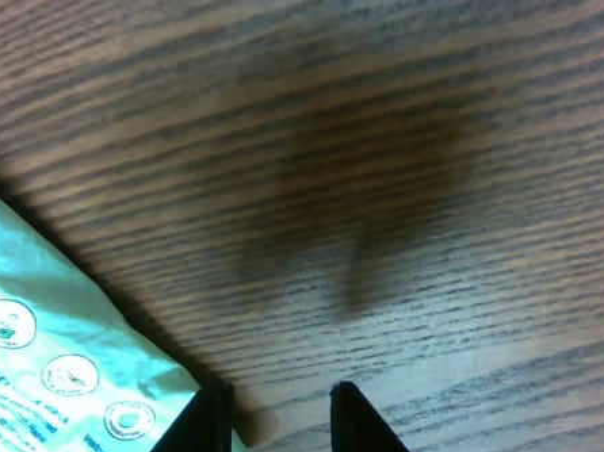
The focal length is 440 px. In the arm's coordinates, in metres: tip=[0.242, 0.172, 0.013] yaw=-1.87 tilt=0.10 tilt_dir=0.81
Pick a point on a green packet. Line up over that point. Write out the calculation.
Green packet: pixel (23, 394)
Spot straight below the gripper: (300, 343)
Offset right in the picture ≈ -0.062 m
Offset up in the picture ≈ -0.002 m
Picture right, in the arm's axes = (cos(yaw), sin(yaw)) = (cos(-1.87), sin(-1.87)) = (-0.295, -0.956)
Picture up, in the arm's axes = (-sin(yaw), cos(yaw)) = (0.956, -0.295)
Move = offset right · picture right + offset up · picture up = -0.062 · (-0.295, -0.956) + (-0.002) · (0.956, -0.295) = (0.016, 0.060) m
Target = tip + move = (0.242, 0.172) + (0.016, 0.060) = (0.258, 0.232) m
Distance to move = √(0.016² + 0.060²) = 0.062 m
Already lined up (within 0.02 m)? 0.062 ≥ 0.02, so no
